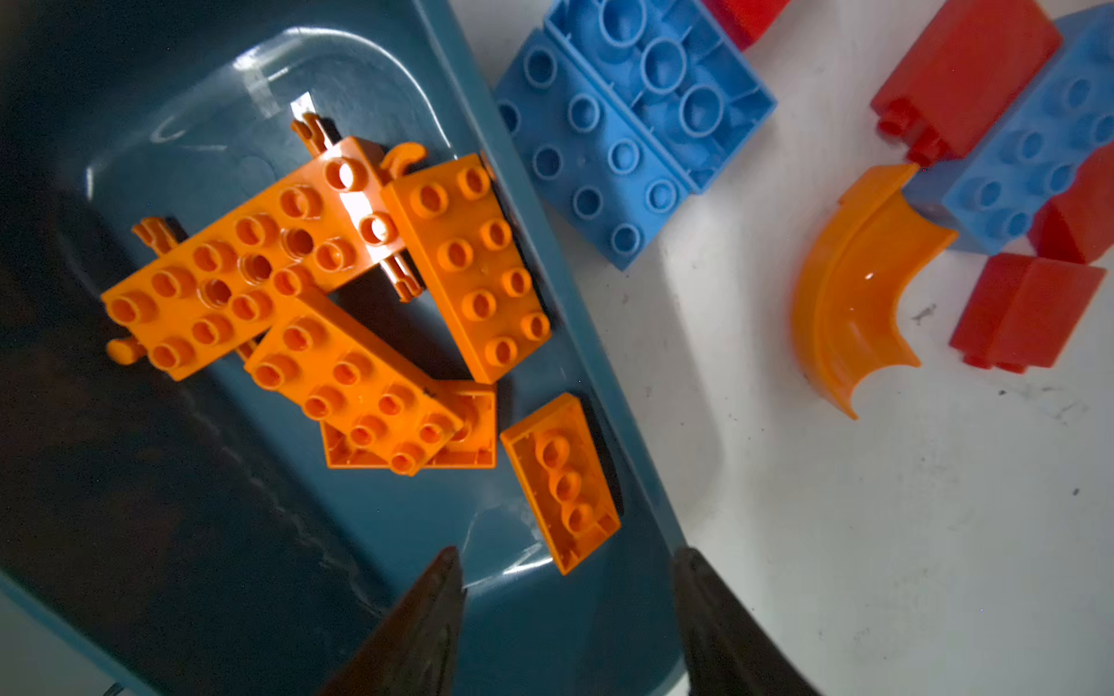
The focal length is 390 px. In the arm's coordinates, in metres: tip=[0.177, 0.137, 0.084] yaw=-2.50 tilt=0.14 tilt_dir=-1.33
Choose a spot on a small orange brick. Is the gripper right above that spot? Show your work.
Small orange brick: pixel (560, 482)
Going straight down, the gripper lands at: (551, 452)
Error right in the image ~ 0.003 m
Error up in the image ~ -0.012 m
Image right, in the arm's axes = (cos(yaw), sin(yaw)) = (cos(-2.50), sin(-2.50)) = (-0.801, -0.598)
Image up, in the arm's axes = (-sin(yaw), cos(yaw)) = (0.598, -0.801)
Move = error right * image right + error up * image up = 0.003 * (-0.801, -0.598) + (-0.012) * (0.598, -0.801) = (-0.010, 0.008) m
New position = tip + move = (0.177, 0.137) + (-0.010, 0.008) = (0.167, 0.145) m
Length of the move = sqrt((-0.010)**2 + 0.008**2) = 0.013 m
Lined up (within 0.02 m)? 0.013 < 0.02, so yes
